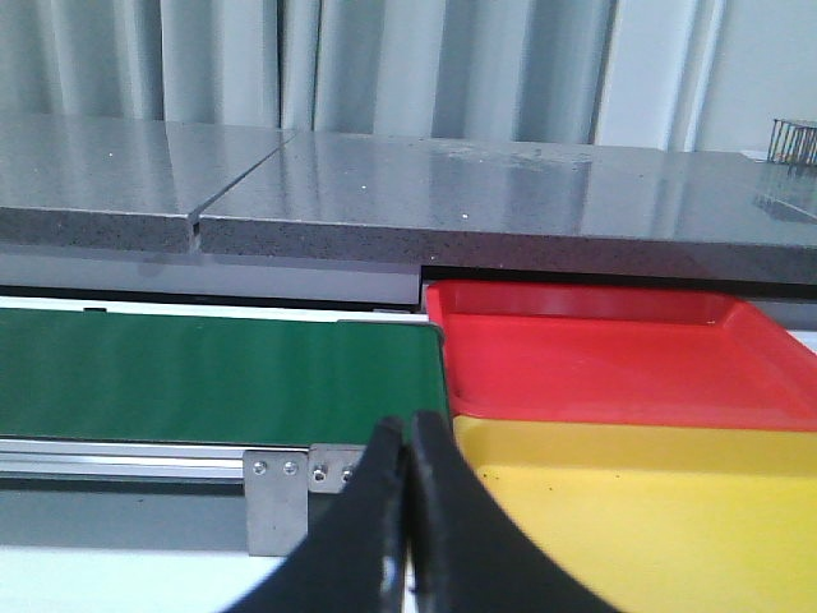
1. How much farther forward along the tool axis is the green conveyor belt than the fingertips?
Close to 237 mm.
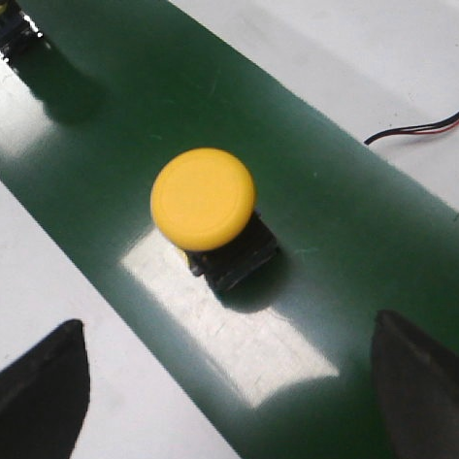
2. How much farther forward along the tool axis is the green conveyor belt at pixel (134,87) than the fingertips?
Close to 191 mm.
